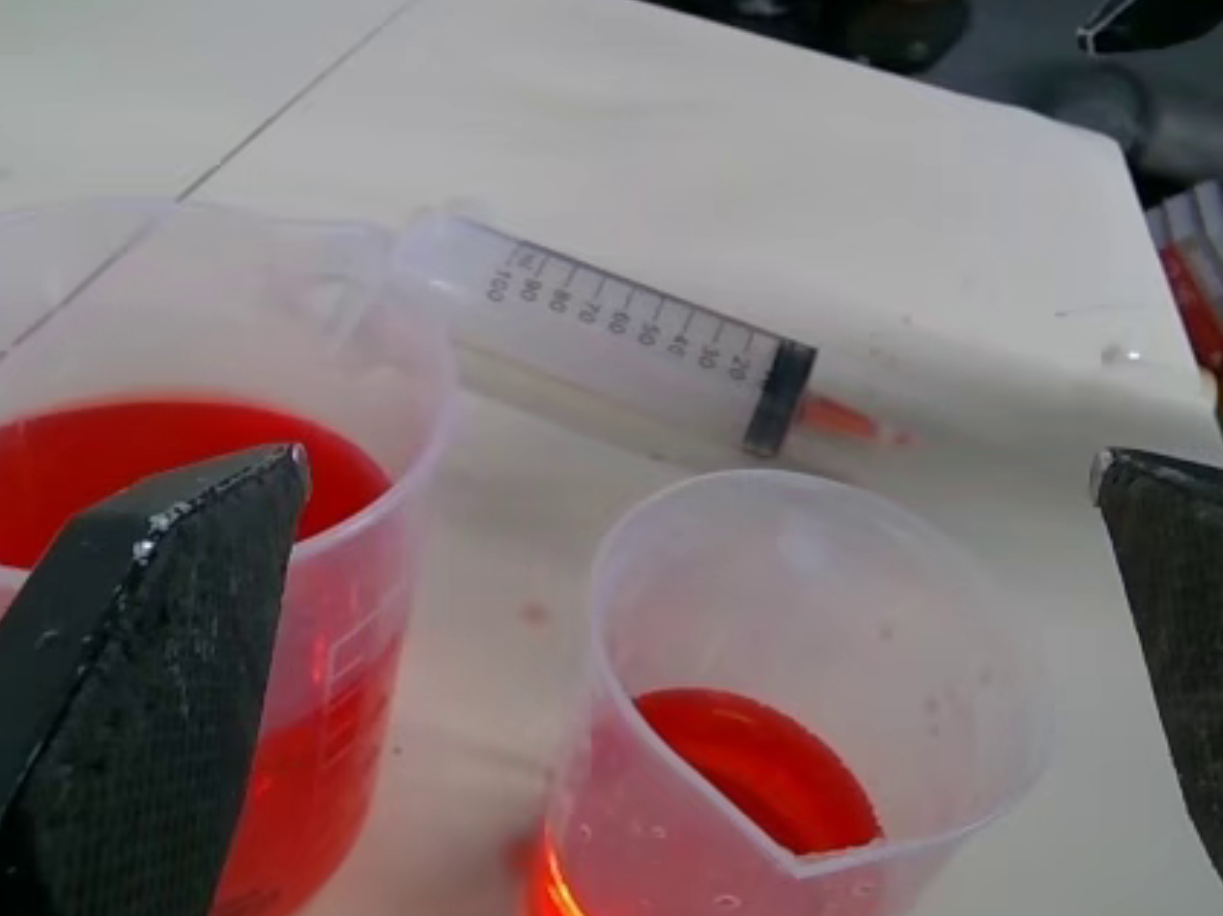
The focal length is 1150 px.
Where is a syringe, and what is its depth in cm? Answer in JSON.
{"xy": [586, 326], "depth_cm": 35.3}
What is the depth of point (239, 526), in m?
0.086
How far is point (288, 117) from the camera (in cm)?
45.4
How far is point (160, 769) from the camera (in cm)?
7.0
